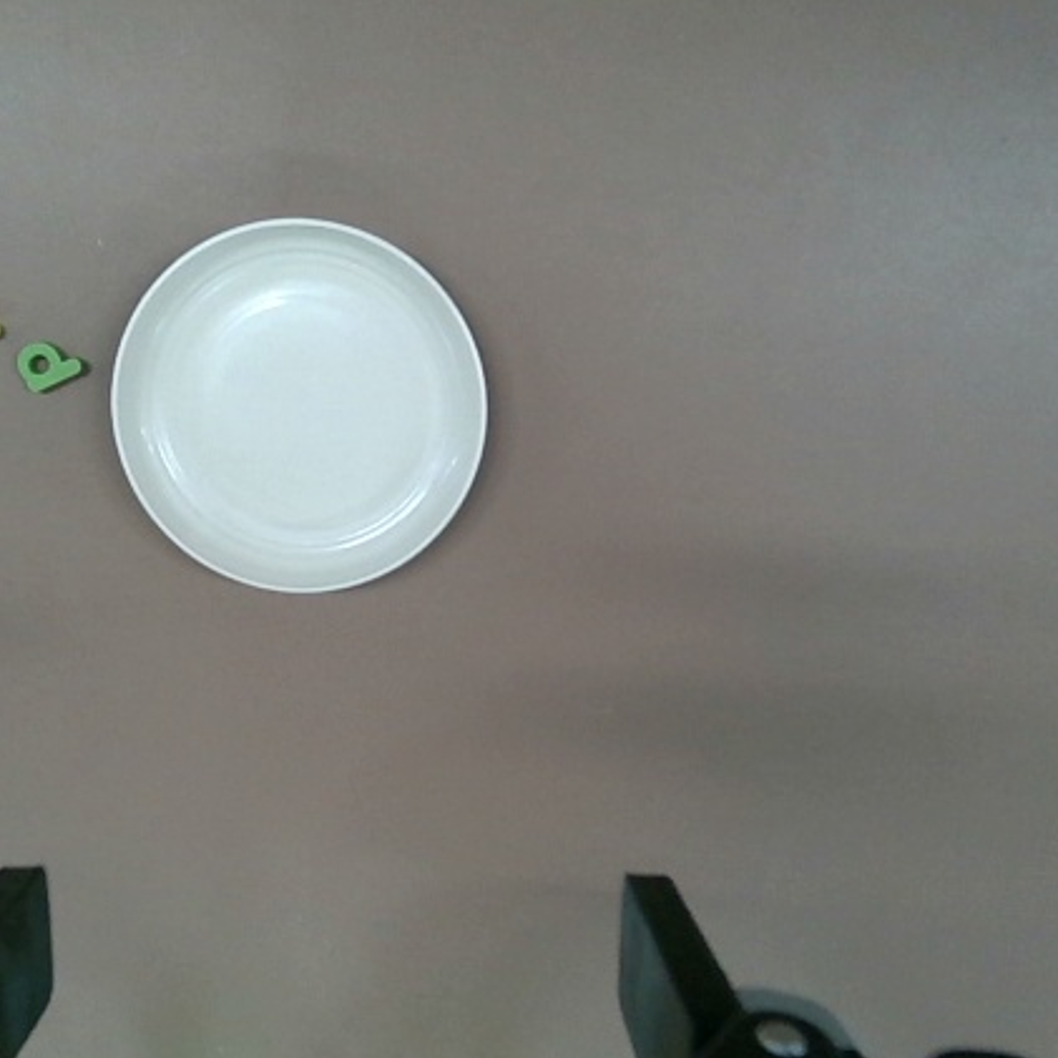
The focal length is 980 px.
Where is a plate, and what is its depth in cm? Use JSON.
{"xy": [297, 380], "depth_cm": 53.1}
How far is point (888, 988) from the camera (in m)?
0.62
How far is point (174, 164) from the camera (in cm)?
50.9
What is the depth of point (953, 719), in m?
0.58
